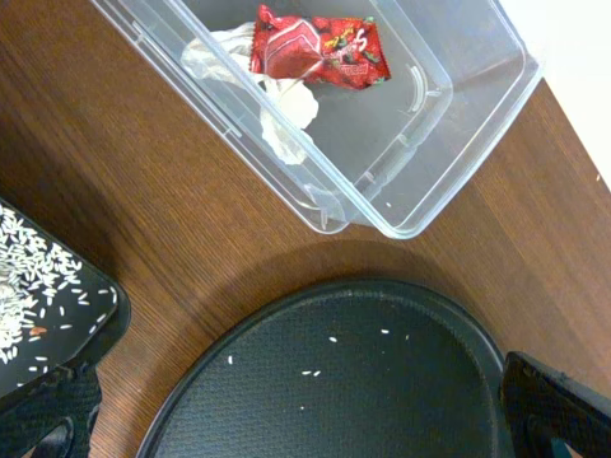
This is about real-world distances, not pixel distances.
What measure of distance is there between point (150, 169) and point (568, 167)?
16.90 inches

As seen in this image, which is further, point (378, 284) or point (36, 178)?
point (378, 284)

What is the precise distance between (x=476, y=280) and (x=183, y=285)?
0.910 ft

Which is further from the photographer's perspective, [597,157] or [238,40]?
[597,157]

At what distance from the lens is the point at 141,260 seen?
291 mm

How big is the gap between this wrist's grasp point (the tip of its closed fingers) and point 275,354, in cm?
24.0

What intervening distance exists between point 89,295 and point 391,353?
0.247 m

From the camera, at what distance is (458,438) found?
0.396 m

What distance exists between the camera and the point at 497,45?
0.304 meters

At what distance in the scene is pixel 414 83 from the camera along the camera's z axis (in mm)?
368

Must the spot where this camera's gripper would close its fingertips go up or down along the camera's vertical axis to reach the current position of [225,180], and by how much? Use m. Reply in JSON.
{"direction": "up", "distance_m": 0.071}

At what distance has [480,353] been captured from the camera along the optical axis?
15.45 inches

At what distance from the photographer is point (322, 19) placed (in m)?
0.317

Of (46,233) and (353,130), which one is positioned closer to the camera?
(46,233)

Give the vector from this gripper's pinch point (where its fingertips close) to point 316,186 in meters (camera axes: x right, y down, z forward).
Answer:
(0.009, -0.066, 0.216)

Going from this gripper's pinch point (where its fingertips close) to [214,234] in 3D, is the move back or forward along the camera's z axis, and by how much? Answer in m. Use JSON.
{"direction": "forward", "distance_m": 0.214}

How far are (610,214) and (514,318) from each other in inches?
7.29

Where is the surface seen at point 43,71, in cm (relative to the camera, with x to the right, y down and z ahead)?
(-17.0, -10.2, 26.5)

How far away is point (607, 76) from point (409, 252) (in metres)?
0.250

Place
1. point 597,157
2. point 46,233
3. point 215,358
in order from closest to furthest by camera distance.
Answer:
1. point 46,233
2. point 215,358
3. point 597,157

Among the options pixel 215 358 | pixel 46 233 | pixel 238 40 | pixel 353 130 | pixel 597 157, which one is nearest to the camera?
pixel 46 233

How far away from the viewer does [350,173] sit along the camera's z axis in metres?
0.348

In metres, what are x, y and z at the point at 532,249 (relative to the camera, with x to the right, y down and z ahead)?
(0.239, 0.022, 0.434)

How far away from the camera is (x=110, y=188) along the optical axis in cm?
28.2

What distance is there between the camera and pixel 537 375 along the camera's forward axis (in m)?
0.081

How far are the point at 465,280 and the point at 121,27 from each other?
358 mm

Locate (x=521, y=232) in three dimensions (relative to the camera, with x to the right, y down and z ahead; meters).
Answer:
(0.223, 0.003, 0.427)
